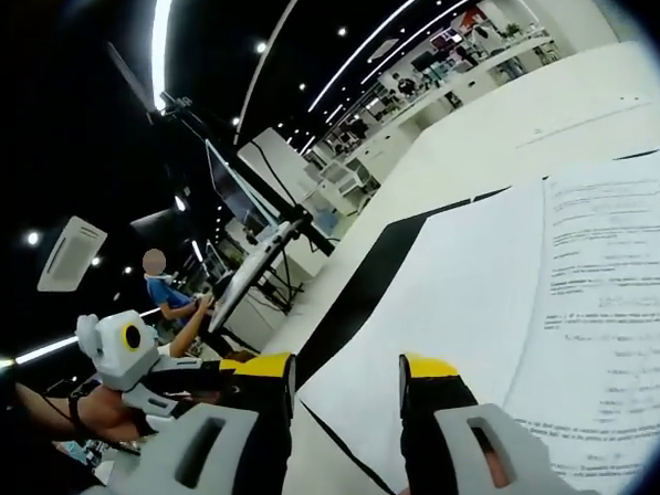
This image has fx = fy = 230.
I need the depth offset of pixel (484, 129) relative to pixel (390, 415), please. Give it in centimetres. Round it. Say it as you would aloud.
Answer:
twenty-five centimetres
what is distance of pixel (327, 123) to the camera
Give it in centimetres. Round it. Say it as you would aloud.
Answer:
five hundred five centimetres
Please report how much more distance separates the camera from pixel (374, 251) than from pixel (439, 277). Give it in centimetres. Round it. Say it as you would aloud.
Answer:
eighteen centimetres
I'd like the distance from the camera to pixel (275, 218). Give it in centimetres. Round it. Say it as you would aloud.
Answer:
forty-two centimetres
